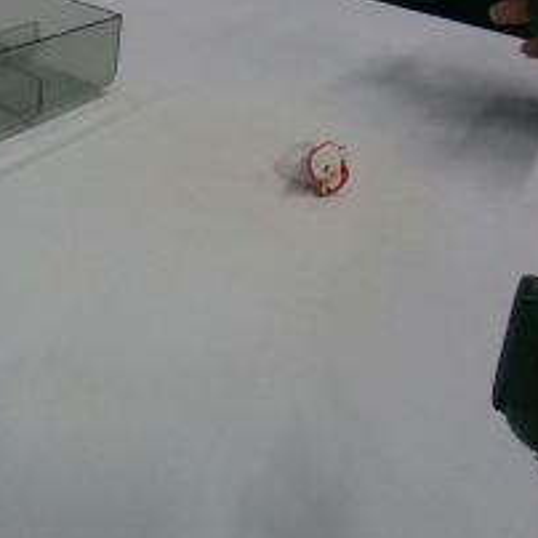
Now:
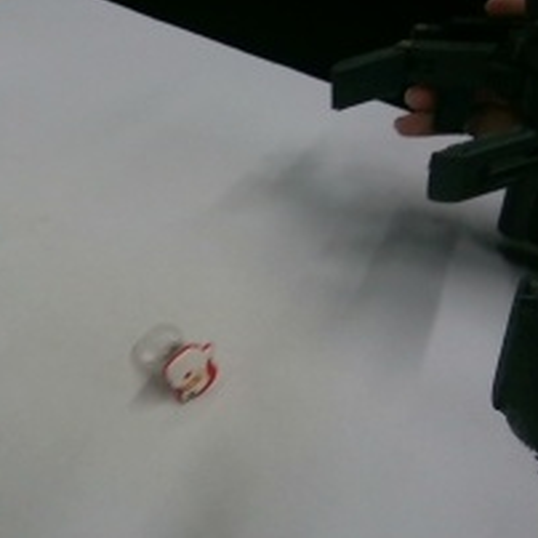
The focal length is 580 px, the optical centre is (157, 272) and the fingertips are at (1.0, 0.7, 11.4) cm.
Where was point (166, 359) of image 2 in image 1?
[309, 151]
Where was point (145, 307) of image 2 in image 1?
[280, 142]
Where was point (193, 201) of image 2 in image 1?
[309, 83]
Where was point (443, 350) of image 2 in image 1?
out of view
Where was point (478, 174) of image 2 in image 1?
out of view
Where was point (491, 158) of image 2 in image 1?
out of view
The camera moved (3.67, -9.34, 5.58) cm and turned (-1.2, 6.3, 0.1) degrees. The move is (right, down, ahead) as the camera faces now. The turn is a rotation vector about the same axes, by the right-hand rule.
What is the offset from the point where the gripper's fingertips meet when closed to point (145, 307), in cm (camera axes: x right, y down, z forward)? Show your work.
In image 1: (280, 142)
Lens distortion: small
Corrected for the turn = (280, 142) rotated by (1.2, -6.3, -0.1) degrees = (215, 131)
Parallax in y = 131 − 307 = -176 px
Pixels from centre = 131 − 272 = -141 px
Depth = (focal length × move down − pixels from centre × move ahead) ÷ parallax = (580 × (-9.34) − (-141) × 5.58) ÷ (-176) = (-5417.2 − (-786.78)) ÷ (-176) = -4630.42 ÷ (-176) = 26.3 cm
Right of the camera = (x − centre x) × depth ÷ focal length = (145 − 157) × 26.3 ÷ 580 = -0.5 cm
Down from the camera = (y − centre y) × depth ÷ focal length = (307 − 272) × 26.3 ÷ 580 = 1.6 cm
From the fingertips = (right, down, depth) − fingertips = (-0.5, 1.6, 26.3) − (1.0, 0.7, 11.4) = (-1.5, 0.9, 14.9) cm
Would closing now pinch that exact spot? no
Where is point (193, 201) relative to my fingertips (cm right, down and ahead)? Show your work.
In image 1: (309, 83)
Lens distortion: small
Corrected for the turn = (309, 83) rotated by (1.2, -6.3, -0.1) degrees = (243, 74)
Parallax in y = 74 − 201 = -127 px
Pixels from centre = 74 − 272 = -198 px
Depth = (focal length × move down − pixels from centre × move ahead) ÷ parallax = (580 × (-9.34) − (-198) × 5.58) ÷ (-127) = (-5417.2 − (-1104.84)) ÷ (-127) = -4312.36 ÷ (-127) = 34.0 cm
Right of the camera = (x − centre x) × depth ÷ focal length = (193 − 157) × 34.0 ÷ 580 = 2.1 cm
Down from the camera = (y − centre y) × depth ÷ focal length = (201 − 272) × 34.0 ÷ 580 = -4.2 cm
From the fingertips = (right, down, depth) − fingertips = (2.1, -4.2, 34.0) − (1.0, 0.7, 11.4) = (1.1, -4.9, 22.6) cm
Would closing now pinch that exact spot? no
